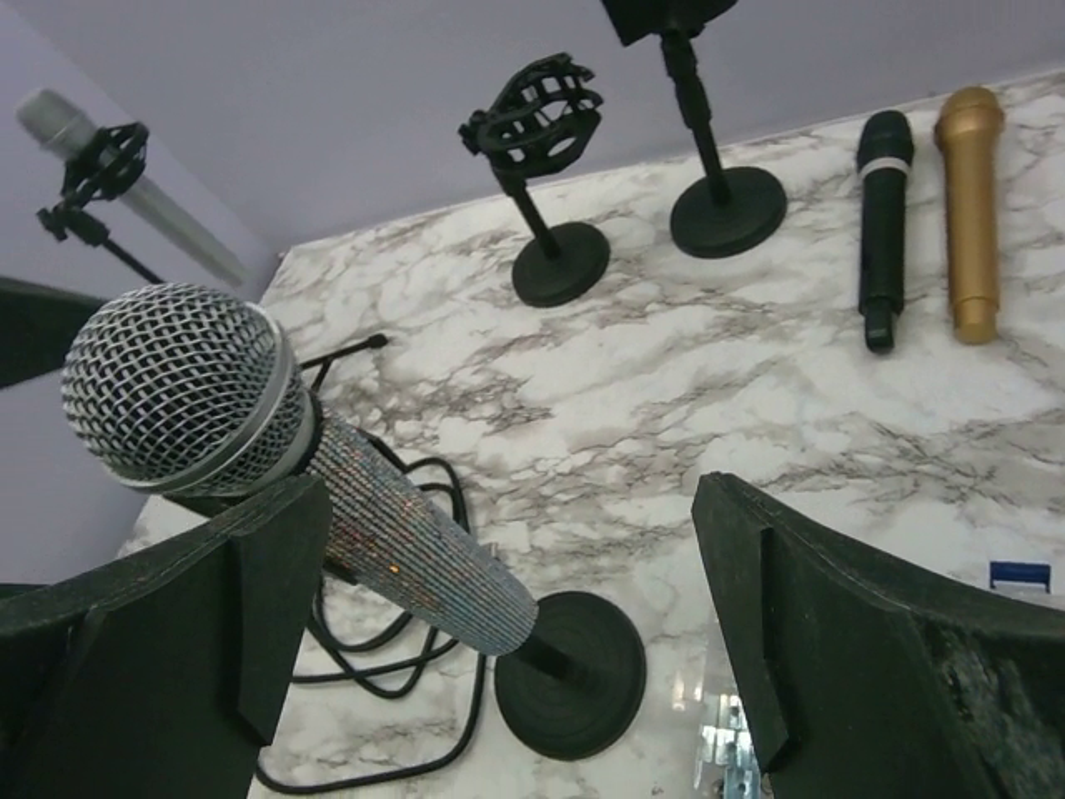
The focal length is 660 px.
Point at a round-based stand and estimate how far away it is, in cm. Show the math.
Position in the image: (563, 719)
Edge pixels: (526, 744), (621, 612)
Apparent size = √((621 − 526)² + (744 − 612)²) = 163 px
Real size ≈ 10.8 cm
Depth = focal length × real size ÷ apparent size = 660 × 10.8 ÷ 163 = 43.7 cm
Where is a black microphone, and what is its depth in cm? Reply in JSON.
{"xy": [886, 148], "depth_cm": 53.5}
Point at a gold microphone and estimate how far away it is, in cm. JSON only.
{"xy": [970, 117], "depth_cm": 50.9}
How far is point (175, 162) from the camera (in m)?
0.918
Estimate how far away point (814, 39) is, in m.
0.589
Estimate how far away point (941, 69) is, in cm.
58.3
